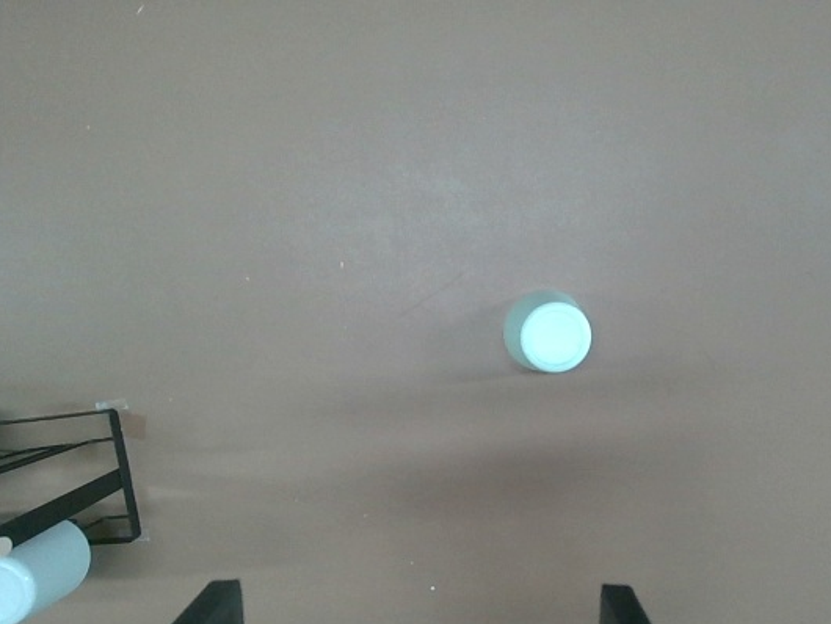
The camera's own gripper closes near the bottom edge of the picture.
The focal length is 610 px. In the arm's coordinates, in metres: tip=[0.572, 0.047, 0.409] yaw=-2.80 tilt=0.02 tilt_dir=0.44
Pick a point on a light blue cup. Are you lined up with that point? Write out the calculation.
Light blue cup: at (546, 330)
Where the gripper would land: (460, 390)
Error right in the picture ≈ 0.070 m
Error up in the picture ≈ 0.060 m
Picture right, in the arm's axes = (cos(yaw), sin(yaw)) = (cos(-2.80), sin(-2.80)) = (-0.942, -0.335)
Picture up, in the arm's axes = (-sin(yaw), cos(yaw)) = (0.335, -0.942)
Move = error right × picture right + error up × picture up = 0.070 × (-0.942, -0.335) + 0.060 × (0.335, -0.942) = (-0.046, -0.080) m
Goal = tip + move = (0.572, 0.047) + (-0.046, -0.080) = (0.526, -0.033) m
Distance to move = √((-0.046)² + (-0.080)²) = 0.092 m
Lined up (within 0.02 m)? 0.092 ≥ 0.02, so no
